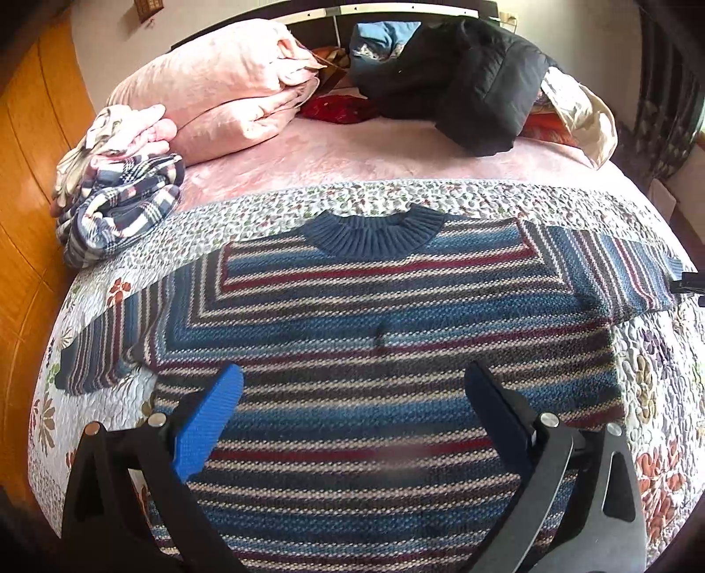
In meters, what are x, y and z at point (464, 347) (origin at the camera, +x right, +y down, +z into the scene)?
(0.105, 0.055, 0.240)

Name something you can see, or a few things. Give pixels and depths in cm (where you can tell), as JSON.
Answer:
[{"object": "wooden wall", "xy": [27, 221]}, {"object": "black jacket", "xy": [476, 88], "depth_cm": 35.4}]

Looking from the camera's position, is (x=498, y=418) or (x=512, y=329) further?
(x=512, y=329)

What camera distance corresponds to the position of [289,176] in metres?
0.484

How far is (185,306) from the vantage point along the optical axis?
0.298 meters

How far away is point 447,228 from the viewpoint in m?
0.329

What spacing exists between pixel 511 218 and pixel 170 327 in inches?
18.44

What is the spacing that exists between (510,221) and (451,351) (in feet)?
0.703

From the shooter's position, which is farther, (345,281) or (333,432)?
(345,281)

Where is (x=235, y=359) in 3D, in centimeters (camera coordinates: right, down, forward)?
(-12.3, 7.2, 25.6)

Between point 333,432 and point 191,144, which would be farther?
point 191,144

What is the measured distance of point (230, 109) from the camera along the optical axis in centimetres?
49.4

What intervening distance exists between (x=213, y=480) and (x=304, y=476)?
9.2cm

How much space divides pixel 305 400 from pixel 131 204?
1.732 feet

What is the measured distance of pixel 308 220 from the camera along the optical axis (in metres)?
0.381

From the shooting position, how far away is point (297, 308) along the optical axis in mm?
286

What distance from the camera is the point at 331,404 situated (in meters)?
0.218

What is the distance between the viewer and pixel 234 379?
0.106 meters
